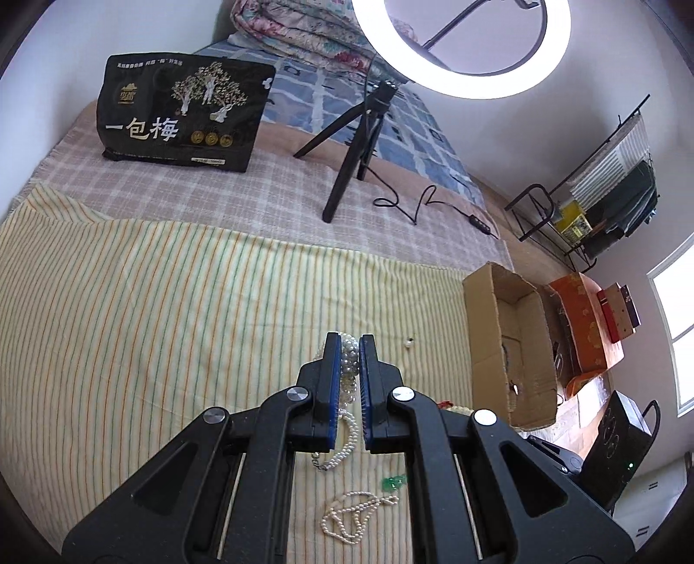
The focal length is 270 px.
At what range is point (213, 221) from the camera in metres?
0.27

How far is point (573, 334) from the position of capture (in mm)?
1185

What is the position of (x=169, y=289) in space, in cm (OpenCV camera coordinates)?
(-16.7, 1.4, 20.9)

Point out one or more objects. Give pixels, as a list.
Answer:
- twisted pearl necklace [347, 368]
- small pearl strand [351, 516]

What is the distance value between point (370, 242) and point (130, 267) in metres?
0.30

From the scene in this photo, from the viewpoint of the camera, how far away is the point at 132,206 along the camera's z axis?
0.22m

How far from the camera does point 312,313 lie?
0.883 ft

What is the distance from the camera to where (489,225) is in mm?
620

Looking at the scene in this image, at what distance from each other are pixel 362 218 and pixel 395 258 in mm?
77

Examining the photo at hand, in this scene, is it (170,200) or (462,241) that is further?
(462,241)

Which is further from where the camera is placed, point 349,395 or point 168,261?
point 168,261

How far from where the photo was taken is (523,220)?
6.044ft

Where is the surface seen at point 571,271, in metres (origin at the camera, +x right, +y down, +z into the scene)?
(2.446, -0.027, 2.163)

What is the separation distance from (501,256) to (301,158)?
47.8 cm

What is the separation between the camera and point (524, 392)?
0.35 meters

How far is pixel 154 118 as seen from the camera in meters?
0.22

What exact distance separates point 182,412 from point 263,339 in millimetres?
103
